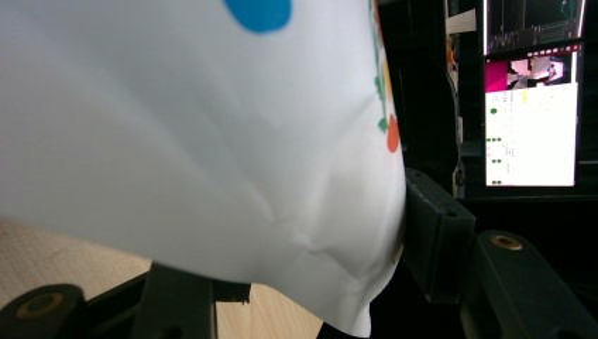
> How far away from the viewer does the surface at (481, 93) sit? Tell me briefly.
The scene depth at the surface at (481, 93) is 2.43m.
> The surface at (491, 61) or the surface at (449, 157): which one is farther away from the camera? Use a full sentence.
Of the surface at (491, 61) and the surface at (449, 157), the more distant from the viewpoint is the surface at (491, 61).
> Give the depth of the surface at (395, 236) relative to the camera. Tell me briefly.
From the lens, the surface at (395, 236) is about 0.08m away.
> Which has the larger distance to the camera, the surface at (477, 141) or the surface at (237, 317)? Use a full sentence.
Given the surface at (477, 141) and the surface at (237, 317), the farther one from the lens is the surface at (477, 141).
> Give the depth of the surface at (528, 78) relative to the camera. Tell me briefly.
Measured from the camera, the surface at (528, 78) is 2.29m away.
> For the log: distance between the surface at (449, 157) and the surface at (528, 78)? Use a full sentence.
The actual distance between the surface at (449, 157) and the surface at (528, 78) is close to 1.34m.
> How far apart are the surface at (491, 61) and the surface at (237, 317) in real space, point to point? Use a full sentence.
The real-world distance between the surface at (491, 61) and the surface at (237, 317) is approximately 2.77m.
